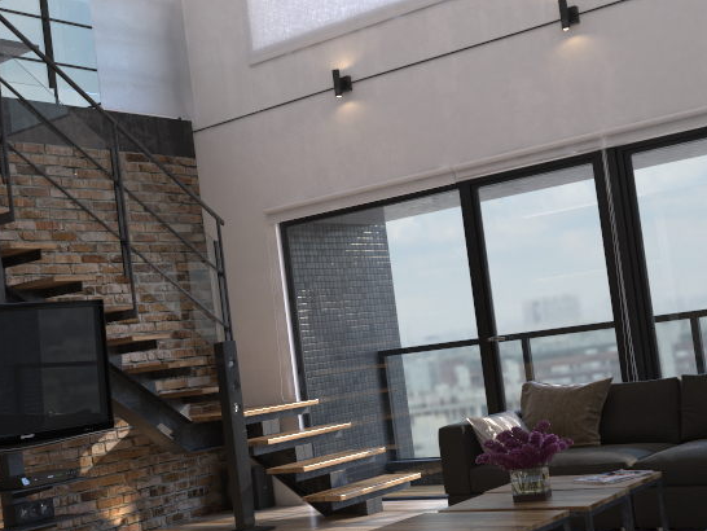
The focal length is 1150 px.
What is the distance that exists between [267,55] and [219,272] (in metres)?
1.86

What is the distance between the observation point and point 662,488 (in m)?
4.87

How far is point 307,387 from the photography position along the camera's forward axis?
8266 mm

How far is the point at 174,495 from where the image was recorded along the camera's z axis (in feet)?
26.6

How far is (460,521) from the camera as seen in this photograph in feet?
13.8

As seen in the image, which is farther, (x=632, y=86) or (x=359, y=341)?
(x=359, y=341)

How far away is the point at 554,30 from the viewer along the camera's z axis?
7.00 metres

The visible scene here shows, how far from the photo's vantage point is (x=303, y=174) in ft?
26.8

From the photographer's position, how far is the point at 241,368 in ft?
28.1

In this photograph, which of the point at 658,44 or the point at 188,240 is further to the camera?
the point at 188,240

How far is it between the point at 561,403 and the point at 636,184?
4.75ft

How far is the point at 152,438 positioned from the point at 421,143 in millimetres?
2624

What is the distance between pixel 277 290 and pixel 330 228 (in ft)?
2.05

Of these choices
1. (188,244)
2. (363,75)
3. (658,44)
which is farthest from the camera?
(363,75)

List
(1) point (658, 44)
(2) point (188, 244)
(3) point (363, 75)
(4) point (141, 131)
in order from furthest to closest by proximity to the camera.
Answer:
(4) point (141, 131), (3) point (363, 75), (2) point (188, 244), (1) point (658, 44)

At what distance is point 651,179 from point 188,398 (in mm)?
3275

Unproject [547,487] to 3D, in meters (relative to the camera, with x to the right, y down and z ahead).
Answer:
(0.77, 0.88, 4.52)

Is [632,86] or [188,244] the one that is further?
[188,244]

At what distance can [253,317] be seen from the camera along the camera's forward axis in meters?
8.48

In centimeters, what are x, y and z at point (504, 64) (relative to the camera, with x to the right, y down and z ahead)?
(94, -126, 721)

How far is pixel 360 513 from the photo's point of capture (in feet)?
24.1

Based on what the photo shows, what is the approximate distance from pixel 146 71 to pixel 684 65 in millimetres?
3898

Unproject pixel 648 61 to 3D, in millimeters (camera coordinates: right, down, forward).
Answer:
(1703, -1177, 6650)
